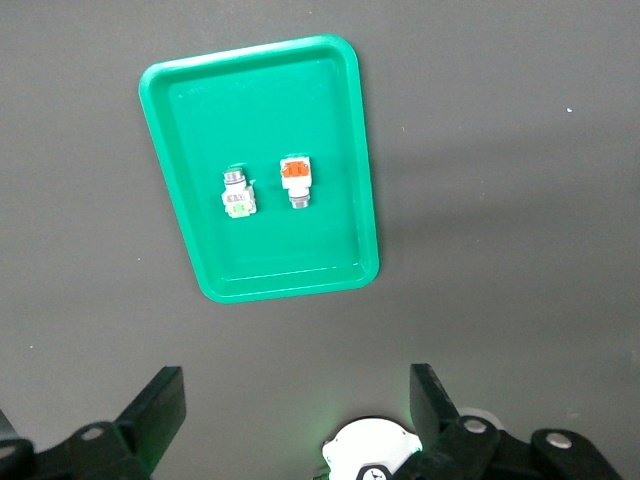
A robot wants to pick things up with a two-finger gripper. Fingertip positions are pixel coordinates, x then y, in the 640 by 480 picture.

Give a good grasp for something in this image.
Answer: [[219, 195], [260, 186]]

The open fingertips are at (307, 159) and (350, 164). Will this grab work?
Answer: No

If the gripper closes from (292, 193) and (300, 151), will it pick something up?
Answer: No

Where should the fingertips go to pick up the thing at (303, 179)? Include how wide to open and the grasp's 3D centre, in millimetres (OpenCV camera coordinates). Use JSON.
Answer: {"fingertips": [[276, 181], [319, 180]], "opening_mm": 57, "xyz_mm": [-34, -85, 522]}

